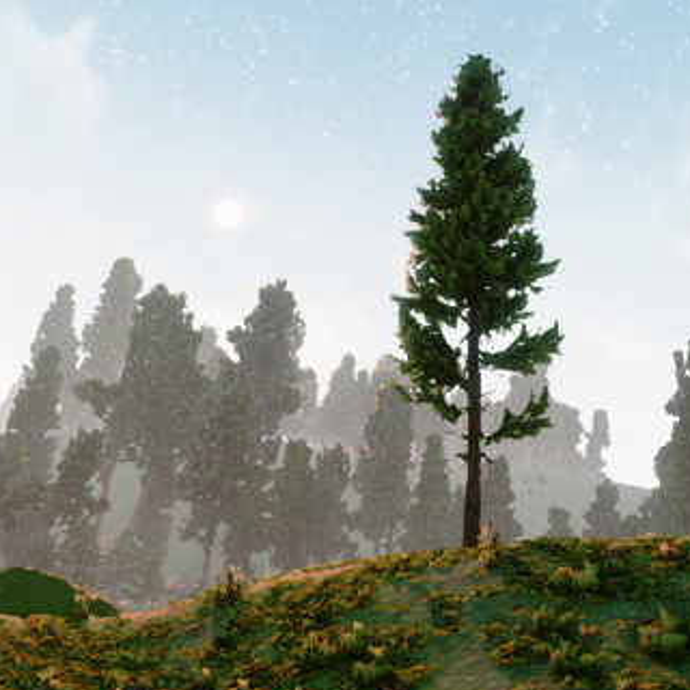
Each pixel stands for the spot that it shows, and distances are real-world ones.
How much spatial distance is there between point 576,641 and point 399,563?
5.96 m

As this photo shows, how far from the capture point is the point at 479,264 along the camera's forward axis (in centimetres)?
1961

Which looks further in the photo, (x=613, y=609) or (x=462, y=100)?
(x=462, y=100)

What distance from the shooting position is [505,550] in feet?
52.0

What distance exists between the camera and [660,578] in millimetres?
12410

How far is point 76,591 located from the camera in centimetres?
2028

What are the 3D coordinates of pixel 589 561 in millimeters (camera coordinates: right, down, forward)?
(4660, 4054, 13530)

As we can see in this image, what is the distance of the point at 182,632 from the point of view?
15125 millimetres

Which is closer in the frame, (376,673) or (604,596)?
(376,673)

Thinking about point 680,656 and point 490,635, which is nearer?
point 680,656

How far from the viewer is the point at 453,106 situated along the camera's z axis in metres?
23.2

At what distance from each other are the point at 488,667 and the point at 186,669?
5.93 m

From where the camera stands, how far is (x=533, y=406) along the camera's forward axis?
19179mm

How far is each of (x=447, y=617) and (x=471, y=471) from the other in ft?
22.5

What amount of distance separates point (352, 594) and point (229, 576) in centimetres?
337

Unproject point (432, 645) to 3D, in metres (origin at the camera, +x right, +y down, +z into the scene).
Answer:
(1.49, 5.06, 12.21)

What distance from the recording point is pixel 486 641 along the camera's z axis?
1184 centimetres

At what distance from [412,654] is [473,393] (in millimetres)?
9233

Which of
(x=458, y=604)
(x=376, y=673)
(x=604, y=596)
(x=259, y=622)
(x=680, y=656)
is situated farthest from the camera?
(x=259, y=622)

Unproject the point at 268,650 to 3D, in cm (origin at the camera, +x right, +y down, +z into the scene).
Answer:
(-146, 578, 1375)

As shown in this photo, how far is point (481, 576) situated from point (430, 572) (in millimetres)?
1479

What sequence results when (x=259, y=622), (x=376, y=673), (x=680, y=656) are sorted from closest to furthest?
(x=680, y=656), (x=376, y=673), (x=259, y=622)

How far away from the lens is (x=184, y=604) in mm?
17360
